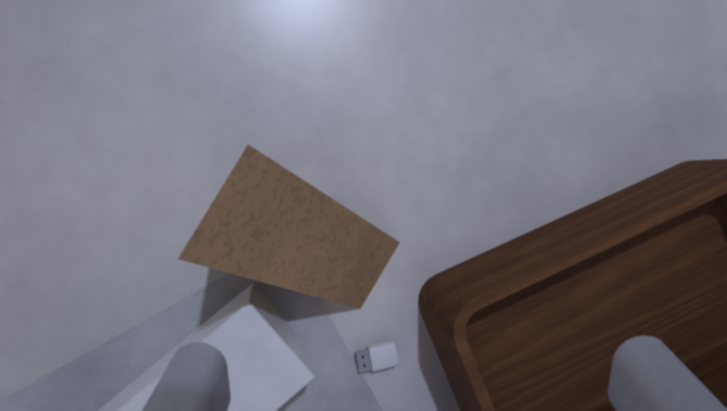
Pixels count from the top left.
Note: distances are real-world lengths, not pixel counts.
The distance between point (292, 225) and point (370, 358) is 0.138 metres.
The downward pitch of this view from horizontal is 80 degrees.
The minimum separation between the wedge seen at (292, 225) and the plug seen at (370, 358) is 0.025 metres.
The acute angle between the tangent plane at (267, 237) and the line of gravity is 39 degrees.
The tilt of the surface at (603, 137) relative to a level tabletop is 0 degrees.
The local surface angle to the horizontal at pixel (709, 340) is 0 degrees.
